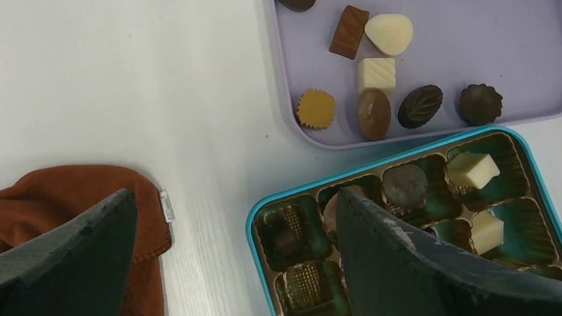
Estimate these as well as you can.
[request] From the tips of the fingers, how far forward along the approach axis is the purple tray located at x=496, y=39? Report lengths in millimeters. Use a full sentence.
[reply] Along where the gripper points, the separation between its tips and the purple tray located at x=496, y=39 is 182 millimeters.
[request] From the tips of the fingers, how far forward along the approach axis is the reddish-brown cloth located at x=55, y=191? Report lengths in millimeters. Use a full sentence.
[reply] Along where the gripper points, the separation between its tips and the reddish-brown cloth located at x=55, y=191 is 93 millimeters.
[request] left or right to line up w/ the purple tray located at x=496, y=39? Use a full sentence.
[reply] The purple tray located at x=496, y=39 is positioned to the gripper's right.
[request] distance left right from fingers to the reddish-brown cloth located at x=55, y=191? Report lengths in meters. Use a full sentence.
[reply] The lateral shift required before the jaws line up with the reddish-brown cloth located at x=55, y=191 is 0.137 meters to the left.
